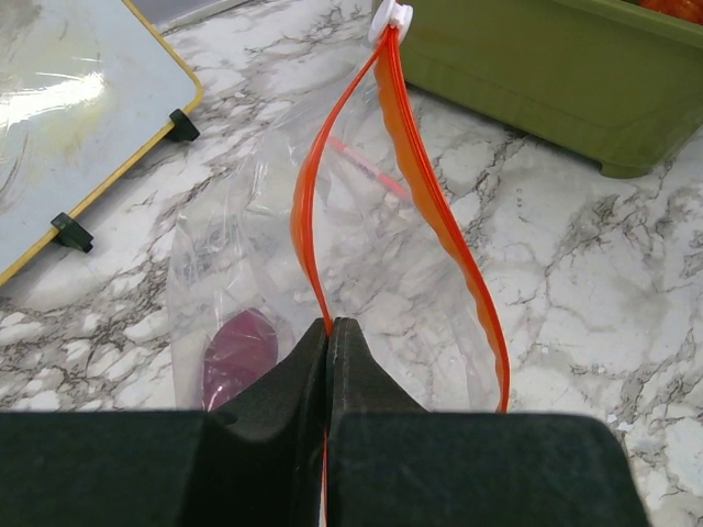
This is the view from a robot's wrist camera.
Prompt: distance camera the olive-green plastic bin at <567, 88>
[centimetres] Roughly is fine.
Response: ~42 centimetres

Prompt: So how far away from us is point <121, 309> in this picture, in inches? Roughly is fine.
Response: ~15 inches

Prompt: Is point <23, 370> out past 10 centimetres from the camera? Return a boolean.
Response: true

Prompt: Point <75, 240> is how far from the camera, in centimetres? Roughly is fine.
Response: ~39 centimetres

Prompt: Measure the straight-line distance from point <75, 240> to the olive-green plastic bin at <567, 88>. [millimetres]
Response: ~442 millimetres

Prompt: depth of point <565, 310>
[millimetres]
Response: ~399 millimetres

